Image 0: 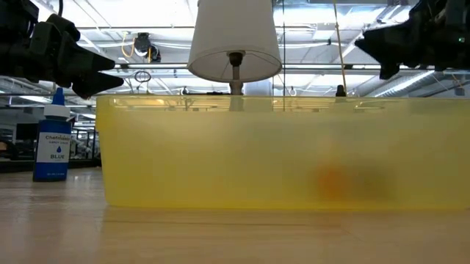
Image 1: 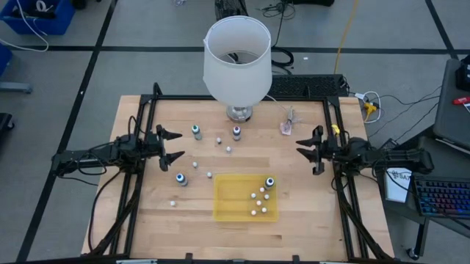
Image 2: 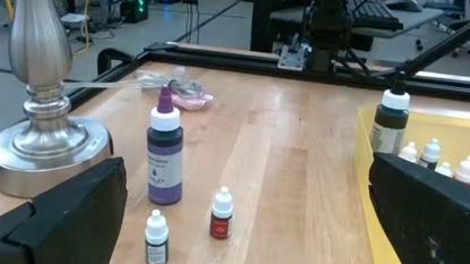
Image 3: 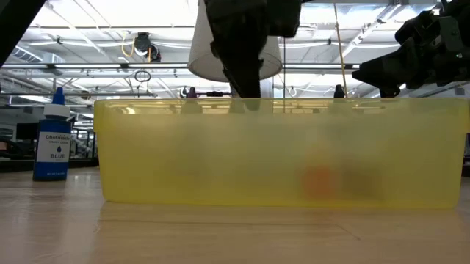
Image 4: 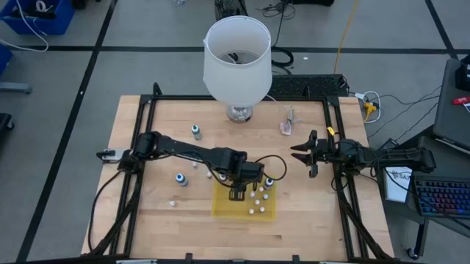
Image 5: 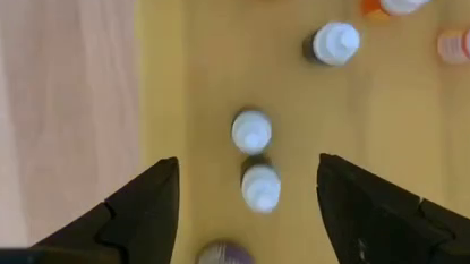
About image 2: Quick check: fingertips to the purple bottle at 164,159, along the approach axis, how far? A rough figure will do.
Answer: 8 inches
